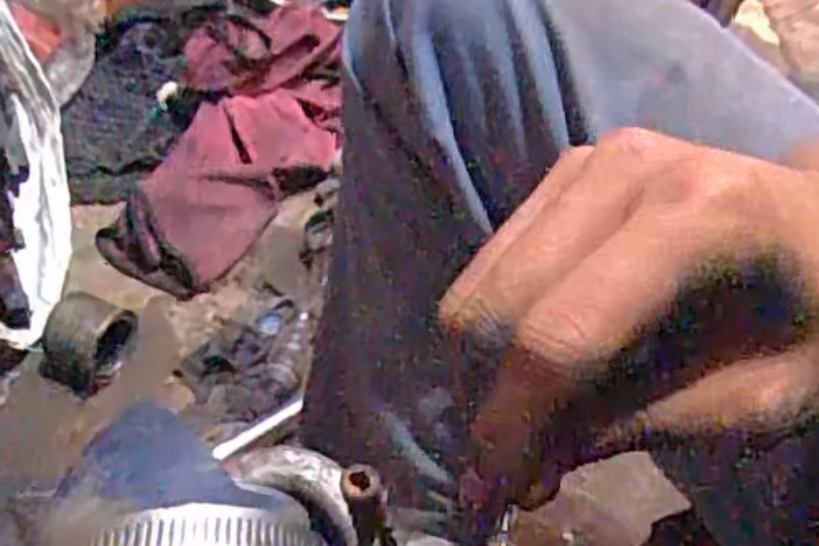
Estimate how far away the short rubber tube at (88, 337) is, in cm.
87.0
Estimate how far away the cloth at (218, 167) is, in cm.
103.2
